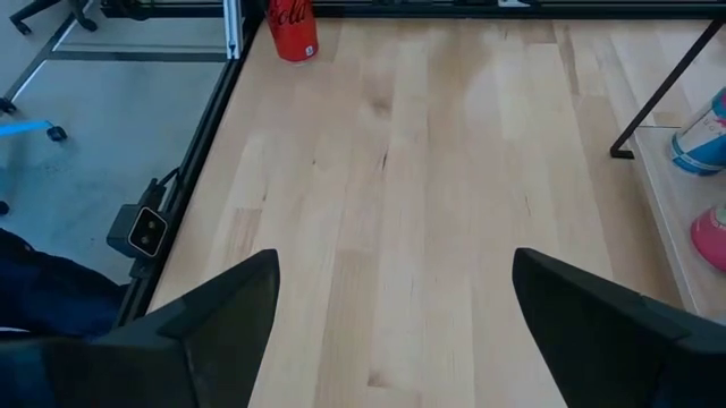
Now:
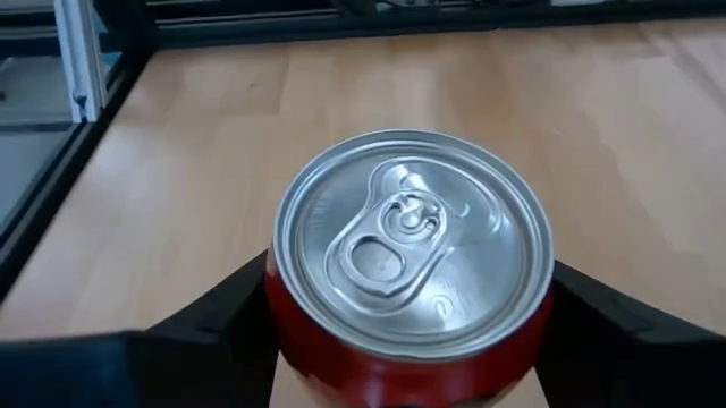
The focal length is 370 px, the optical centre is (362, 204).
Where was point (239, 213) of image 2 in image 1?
[314, 109]
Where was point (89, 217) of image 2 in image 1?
[244, 106]
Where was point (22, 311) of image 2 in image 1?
[225, 140]
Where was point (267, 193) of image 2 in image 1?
[326, 101]
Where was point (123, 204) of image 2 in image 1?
[259, 101]
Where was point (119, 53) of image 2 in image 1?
[244, 17]
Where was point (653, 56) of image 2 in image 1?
[550, 42]
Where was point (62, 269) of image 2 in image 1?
[238, 126]
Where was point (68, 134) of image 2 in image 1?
[226, 65]
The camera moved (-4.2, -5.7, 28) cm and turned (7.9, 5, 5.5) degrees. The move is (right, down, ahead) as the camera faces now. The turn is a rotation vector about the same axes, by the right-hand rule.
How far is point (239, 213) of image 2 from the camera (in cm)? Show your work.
Match in image 1: (314, 109)
Lens distortion: small
Corrected for the turn = (314, 109) rotated by (-7.9, -5, -5.5) degrees = (276, 167)
Shift in y = 167 - 213 = -46 px
Pixels from centre = 167 - 204 = -37 px
Depth = (focal length * move down - pixels from centre * move ahead) / shift = (370 * (-5.7) - (-37) * 28) / (-46) = (-2109 - (-1036)) / (-46) = -1073 / (-46) = 23.3 cm
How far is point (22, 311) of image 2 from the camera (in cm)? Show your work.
Match in image 1: (225, 140)
Lens distortion: small
Corrected for the turn = (225, 140) rotated by (-7.9, -5, -5.5) degrees = (186, 205)
Shift in x = 186 - 22 = 164 px
Pixels from centre = 186 - 362 = -176 px
Depth = (focal length * move right - pixels from centre * move ahead) / shift = (370 * (-4.2) - (-176) * 28) / 164 = (-1554 - (-4928)) / 164 = 3374 / 164 = 20.6 cm
